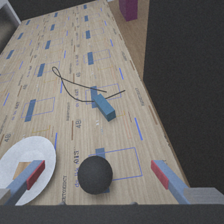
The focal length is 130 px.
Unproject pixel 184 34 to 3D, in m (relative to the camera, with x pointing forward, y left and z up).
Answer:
(0.711, -0.369, 0.397)

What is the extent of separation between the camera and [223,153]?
2.036 ft

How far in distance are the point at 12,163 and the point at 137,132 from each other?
12.44 inches

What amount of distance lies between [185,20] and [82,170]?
0.826 m

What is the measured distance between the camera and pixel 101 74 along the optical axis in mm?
465

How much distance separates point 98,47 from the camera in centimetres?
57.3

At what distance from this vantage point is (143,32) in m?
2.343

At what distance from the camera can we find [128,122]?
34.3cm

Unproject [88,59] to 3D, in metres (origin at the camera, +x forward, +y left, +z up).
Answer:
(0.531, 0.100, 0.214)

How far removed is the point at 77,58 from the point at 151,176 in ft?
1.642

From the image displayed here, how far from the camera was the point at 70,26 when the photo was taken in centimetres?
75.1

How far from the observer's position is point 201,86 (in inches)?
26.19

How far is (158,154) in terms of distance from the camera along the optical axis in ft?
0.951

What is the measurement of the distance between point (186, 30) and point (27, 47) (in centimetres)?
82.7

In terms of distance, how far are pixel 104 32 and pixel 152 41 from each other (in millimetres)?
652

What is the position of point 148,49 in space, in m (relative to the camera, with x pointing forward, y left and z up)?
(1.274, -0.335, 0.586)

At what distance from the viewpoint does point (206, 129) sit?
2.286ft
